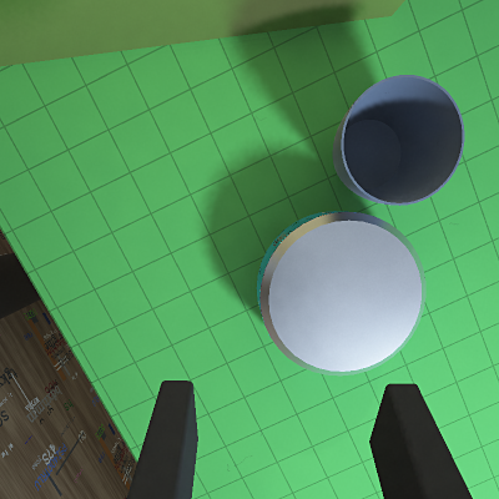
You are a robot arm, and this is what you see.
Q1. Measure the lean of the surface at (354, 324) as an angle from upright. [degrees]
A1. 90°.

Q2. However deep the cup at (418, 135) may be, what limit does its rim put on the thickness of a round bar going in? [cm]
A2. 5.2 cm.

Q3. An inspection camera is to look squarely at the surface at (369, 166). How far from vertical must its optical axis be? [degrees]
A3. 0°.

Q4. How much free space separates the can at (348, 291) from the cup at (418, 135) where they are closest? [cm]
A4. 0.7 cm.

